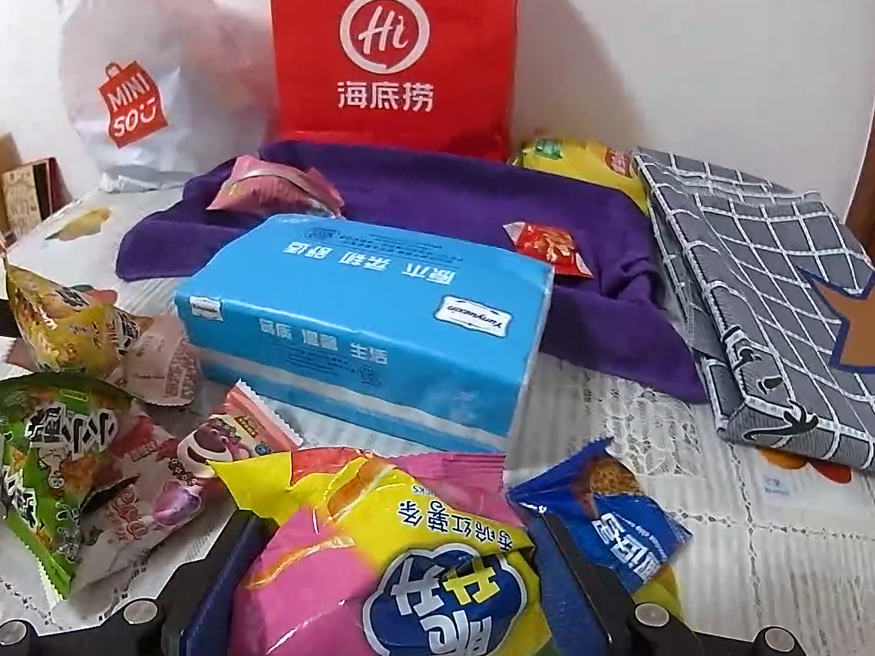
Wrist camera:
Which side of the green packet at (50,466), left or right from the camera's view, can a gripper come in from sideways with no risk of bumping the light blue rectangular tissue pack?
A) right
B) left
-> B
First claim: the small red sachet at (547,243) is closer to the camera than the small dark blue biscuit packet at (605,519). Second claim: the small dark blue biscuit packet at (605,519) is closer to the camera than the small red sachet at (547,243). Which should be accepted, the first claim or the second claim?
A) the first claim
B) the second claim
-> B
Does the pink packet at (272,182) come before or after the image centre in a left-to-right scan?
A) before
B) after
-> A
If the small red sachet at (547,243) were perfectly sharp in this shot, would any blur on the blue logo come from it being behind the focus or in front of the focus?
A) behind the focus
B) in front of the focus
-> B
To pass between the small red sachet at (547,243) and the blue logo without going around either, which side of the small red sachet at (547,243) should the fingers skim past, right or left?
A) left
B) right
-> A
If the image is given a quarter turn counterclockwise, would the green packet at (50,466) end up below or above the light blue rectangular tissue pack?
A) below
B) above
-> A
